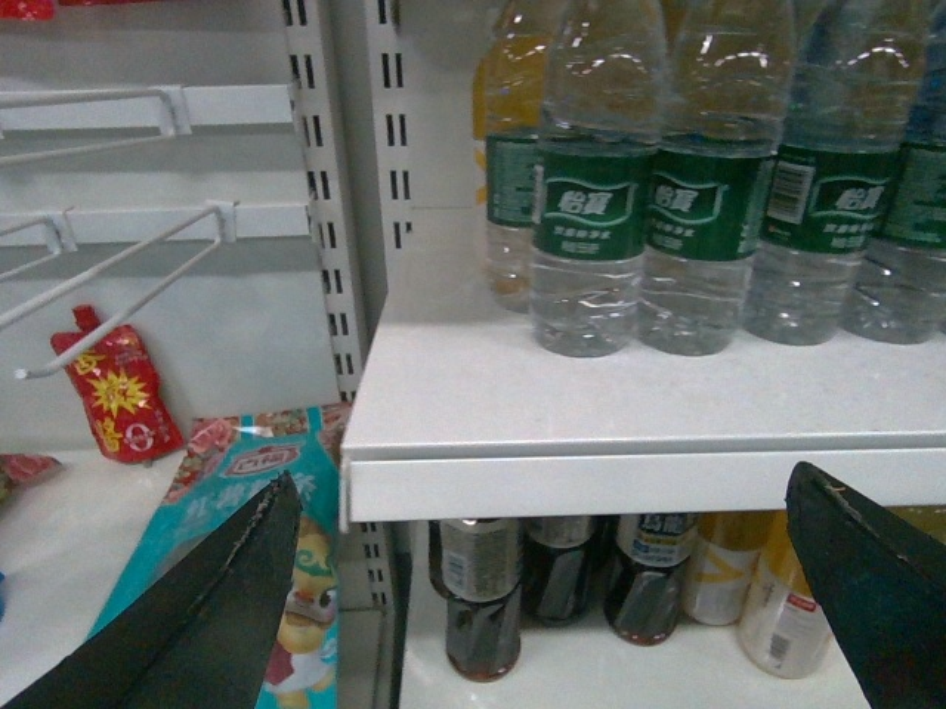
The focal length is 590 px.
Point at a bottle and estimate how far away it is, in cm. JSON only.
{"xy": [602, 107], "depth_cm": 28.6}
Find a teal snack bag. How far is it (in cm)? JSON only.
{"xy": [234, 454], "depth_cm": 62.0}
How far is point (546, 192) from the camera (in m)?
0.32
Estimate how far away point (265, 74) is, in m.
0.51
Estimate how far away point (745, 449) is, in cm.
28.7
